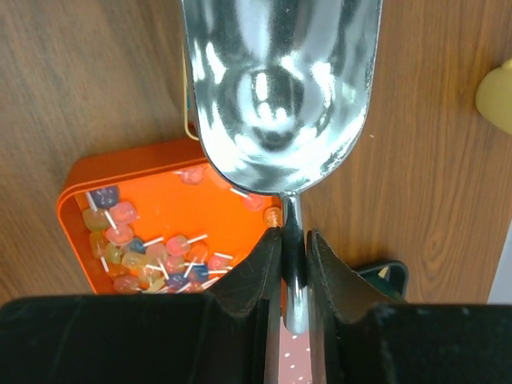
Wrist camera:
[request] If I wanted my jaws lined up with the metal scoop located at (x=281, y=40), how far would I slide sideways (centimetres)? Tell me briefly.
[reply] Just about 0.3cm to the left.
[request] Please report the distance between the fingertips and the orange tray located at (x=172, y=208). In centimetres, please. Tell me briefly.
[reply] About 22.6cm.
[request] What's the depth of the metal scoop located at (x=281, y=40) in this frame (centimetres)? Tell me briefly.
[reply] Roughly 10.2cm from the viewpoint.
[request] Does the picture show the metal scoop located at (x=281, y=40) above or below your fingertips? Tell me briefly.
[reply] In the picture, the metal scoop located at (x=281, y=40) is above the fingertips.
